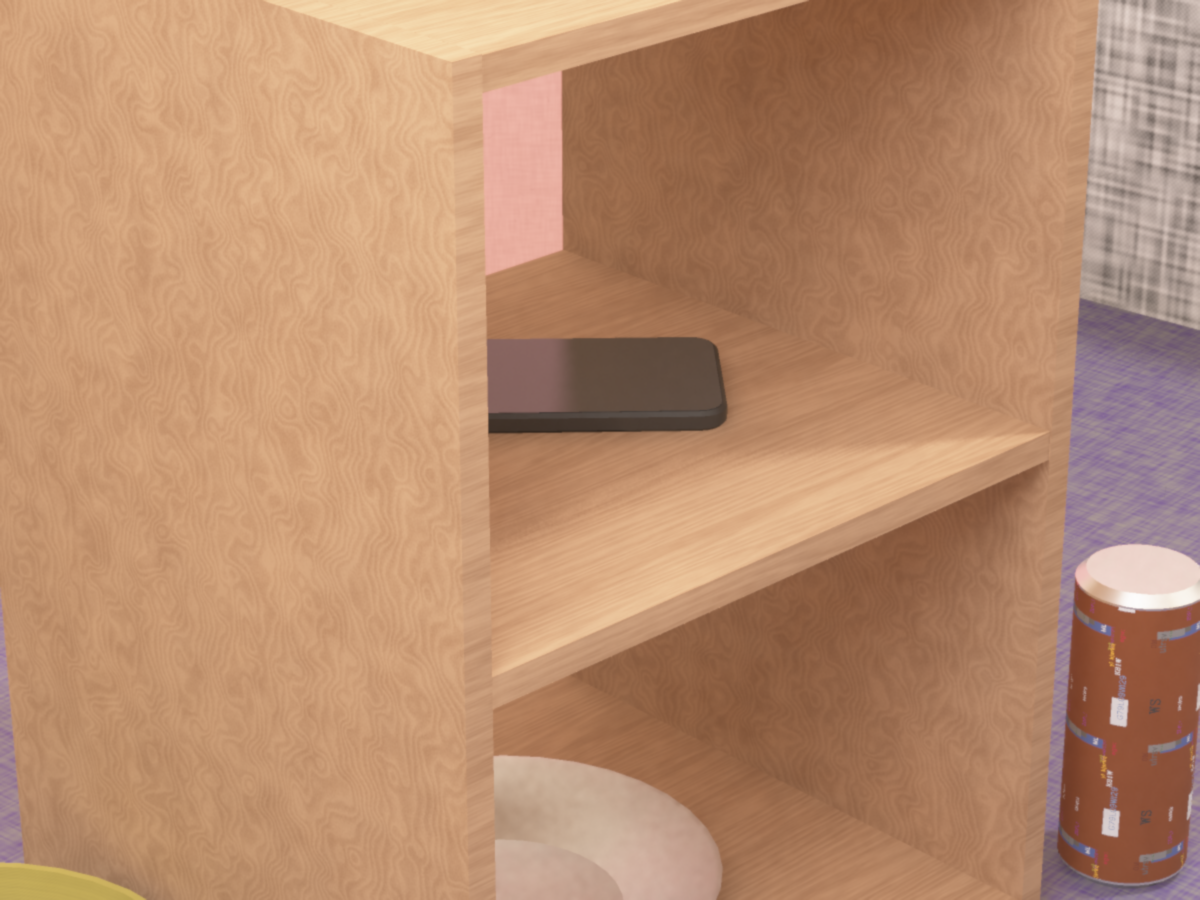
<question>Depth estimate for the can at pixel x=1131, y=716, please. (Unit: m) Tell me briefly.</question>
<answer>Estimated at 1.26 metres.</answer>
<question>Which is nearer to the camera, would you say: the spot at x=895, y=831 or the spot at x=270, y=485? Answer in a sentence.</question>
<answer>That's the spot at x=270, y=485.</answer>
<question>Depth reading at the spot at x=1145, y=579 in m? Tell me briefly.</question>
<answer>About 1.25 metres.</answer>
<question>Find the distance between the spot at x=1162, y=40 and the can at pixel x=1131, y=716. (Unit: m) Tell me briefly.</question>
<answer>roughly 0.65 metres</answer>
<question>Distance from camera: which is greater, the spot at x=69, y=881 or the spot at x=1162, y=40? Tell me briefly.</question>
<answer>The spot at x=1162, y=40.</answer>
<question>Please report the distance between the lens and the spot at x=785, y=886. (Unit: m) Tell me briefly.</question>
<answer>Looks like 1.28 metres.</answer>
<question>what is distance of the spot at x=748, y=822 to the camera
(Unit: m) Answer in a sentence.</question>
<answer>The camera is 1.32 metres from the spot at x=748, y=822.</answer>
